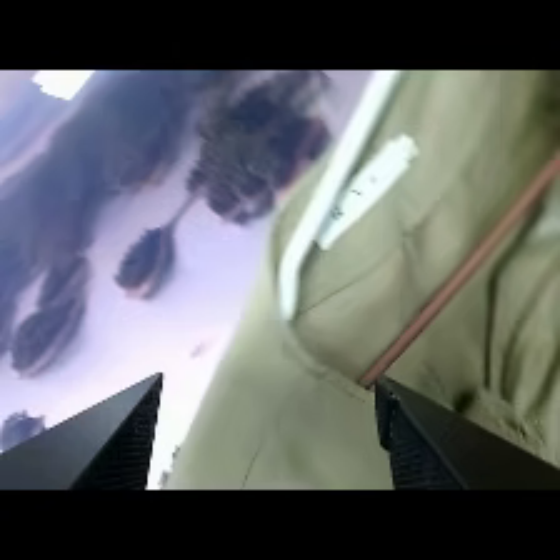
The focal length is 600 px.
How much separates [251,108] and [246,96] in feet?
0.047

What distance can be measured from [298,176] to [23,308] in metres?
0.231

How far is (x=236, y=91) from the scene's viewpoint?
1.668 ft

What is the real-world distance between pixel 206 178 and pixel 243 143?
0.043 metres

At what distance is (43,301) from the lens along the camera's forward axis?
449 mm

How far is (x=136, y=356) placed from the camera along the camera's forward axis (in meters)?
0.421

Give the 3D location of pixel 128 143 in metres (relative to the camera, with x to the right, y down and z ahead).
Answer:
(-0.110, -0.122, 0.500)

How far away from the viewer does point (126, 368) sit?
418 millimetres

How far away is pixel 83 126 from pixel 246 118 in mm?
141

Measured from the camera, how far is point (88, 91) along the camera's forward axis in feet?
1.738

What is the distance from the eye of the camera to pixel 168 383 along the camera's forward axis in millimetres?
410

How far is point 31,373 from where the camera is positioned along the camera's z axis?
1.397 ft

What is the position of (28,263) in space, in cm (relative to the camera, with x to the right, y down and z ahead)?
(-17.9, -2.0, 46.5)

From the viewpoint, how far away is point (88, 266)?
1.497 feet

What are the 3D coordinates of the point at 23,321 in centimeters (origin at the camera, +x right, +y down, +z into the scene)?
(-17.5, 2.3, 44.4)

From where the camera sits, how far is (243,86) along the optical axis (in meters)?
0.508

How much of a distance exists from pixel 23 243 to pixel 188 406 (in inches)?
7.63

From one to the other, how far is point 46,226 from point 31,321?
0.081 metres
